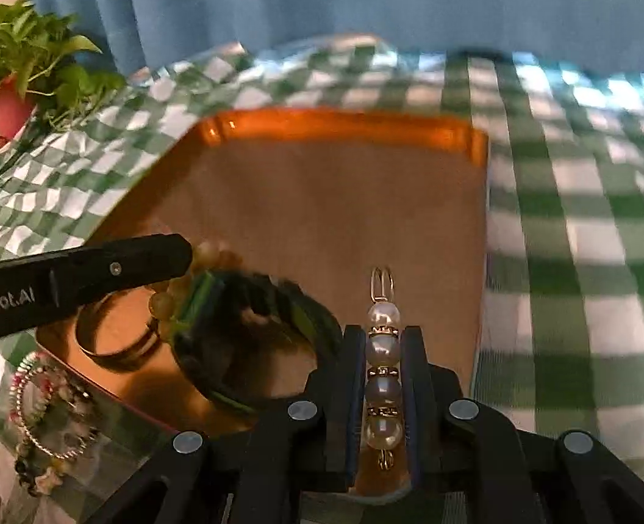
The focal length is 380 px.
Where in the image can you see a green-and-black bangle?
[257,345]

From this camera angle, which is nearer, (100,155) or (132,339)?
(132,339)

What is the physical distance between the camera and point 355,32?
0.436 meters

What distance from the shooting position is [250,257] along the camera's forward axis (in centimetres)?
21.4

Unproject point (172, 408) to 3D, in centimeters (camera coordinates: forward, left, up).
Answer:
(15.5, 7.1, -6.7)

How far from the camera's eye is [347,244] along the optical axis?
207 millimetres

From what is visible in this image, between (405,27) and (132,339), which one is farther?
(405,27)

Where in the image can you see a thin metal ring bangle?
(111, 345)

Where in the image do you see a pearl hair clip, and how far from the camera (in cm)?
(384, 374), 10.8 cm

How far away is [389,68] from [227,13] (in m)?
0.279

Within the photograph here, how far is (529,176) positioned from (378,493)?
206mm

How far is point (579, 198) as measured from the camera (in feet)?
0.612

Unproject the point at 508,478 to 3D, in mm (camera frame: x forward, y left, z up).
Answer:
(52, -31, -39)

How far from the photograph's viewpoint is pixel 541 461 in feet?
0.190

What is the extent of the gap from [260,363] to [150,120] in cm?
37.7

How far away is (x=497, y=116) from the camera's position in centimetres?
26.3

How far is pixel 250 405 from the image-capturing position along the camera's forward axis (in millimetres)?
132

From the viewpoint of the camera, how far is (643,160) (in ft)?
0.664

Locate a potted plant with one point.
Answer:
[25,69]

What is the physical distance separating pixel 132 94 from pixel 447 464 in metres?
0.645

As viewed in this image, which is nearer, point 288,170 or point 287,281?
point 287,281
